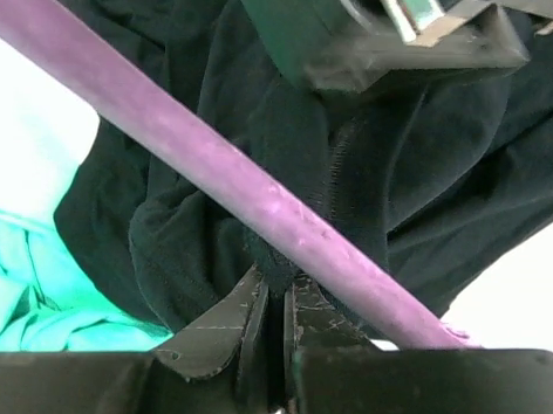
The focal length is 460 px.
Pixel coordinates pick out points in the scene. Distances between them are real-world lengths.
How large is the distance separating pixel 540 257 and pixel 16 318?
35.1 cm

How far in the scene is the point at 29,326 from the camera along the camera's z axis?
31.3 centimetres

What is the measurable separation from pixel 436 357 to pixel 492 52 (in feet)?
0.375

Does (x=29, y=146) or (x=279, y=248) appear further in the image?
(x=29, y=146)

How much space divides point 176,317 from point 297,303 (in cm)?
7.9

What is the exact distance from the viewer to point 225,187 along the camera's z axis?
9.6 centimetres

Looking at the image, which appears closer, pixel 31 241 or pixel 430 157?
pixel 430 157

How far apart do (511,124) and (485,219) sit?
0.179ft

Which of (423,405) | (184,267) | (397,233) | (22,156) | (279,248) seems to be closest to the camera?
(423,405)

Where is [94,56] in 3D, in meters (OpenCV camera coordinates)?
(-0.033, -0.027, 0.085)

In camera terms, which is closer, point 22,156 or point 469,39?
point 469,39

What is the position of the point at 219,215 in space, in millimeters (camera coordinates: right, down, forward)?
(-23, 4, 191)

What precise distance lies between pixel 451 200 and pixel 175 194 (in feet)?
0.477

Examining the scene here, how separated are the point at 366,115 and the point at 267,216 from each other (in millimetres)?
74

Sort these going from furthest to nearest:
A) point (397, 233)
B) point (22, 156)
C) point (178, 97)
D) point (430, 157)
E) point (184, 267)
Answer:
point (22, 156) > point (178, 97) > point (397, 233) > point (430, 157) > point (184, 267)

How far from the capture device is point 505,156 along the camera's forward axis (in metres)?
0.249

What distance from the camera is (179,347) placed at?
8.0 cm

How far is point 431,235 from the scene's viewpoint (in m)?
0.245

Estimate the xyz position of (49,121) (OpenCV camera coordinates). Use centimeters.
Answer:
(-16.3, -6.2, 33.8)

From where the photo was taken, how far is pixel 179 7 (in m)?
0.299

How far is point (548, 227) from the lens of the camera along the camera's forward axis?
0.903ft

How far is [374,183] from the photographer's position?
0.498 ft

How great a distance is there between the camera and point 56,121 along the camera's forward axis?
338 millimetres
